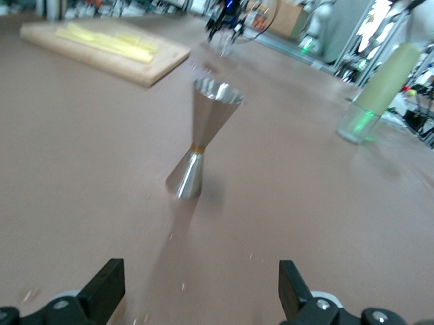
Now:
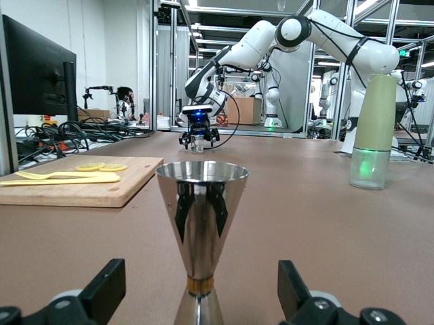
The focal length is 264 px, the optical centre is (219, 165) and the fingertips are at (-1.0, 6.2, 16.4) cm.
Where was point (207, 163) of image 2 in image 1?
[222, 86]
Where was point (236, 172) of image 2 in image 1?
[235, 99]
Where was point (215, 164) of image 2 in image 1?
[226, 88]
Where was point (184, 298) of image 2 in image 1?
[185, 155]
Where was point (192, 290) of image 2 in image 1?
[193, 149]
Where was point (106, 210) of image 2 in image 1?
[137, 86]
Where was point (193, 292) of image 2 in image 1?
[192, 150]
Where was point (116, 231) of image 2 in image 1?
[145, 105]
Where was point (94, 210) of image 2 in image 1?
[128, 83]
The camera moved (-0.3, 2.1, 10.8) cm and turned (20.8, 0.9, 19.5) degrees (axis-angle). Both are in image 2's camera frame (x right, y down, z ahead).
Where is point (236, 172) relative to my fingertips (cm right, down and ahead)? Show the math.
Same point in image 1: (235, 99)
Lens distortion: small, but there's too little parallax to triangulate reliably
Depth ~ 14.6 cm
Right of the camera = (x - centre x) * depth / focal length = (236 - 219) * 14.6 / 264 = 0.9 cm
Down from the camera = (y - centre y) * depth / focal length = (172 - 165) * 14.6 / 264 = 0.4 cm
From the fingertips = (right, down, depth) - fingertips = (0.9, 0.4, 14.6) - (-1.0, 6.2, 16.4) = (1.9, -5.8, -1.8) cm
Between the fingers? no
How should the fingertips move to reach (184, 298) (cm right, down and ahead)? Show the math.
Same point in image 1: (185, 155)
Lens distortion: small, but there's too little parallax to triangulate reliably
Depth ~ 17.1 cm
Right of the camera = (x - centre x) * depth / focal length = (184 - 219) * 17.1 / 264 = -2.3 cm
Down from the camera = (y - centre y) * depth / focal length = (298 - 165) * 17.1 / 264 = 8.6 cm
From the fingertips = (right, down, depth) - fingertips = (-2.3, 8.6, 17.1) - (-1.0, 6.2, 16.4) = (-1.3, 2.4, 0.7) cm
Between the fingers? no
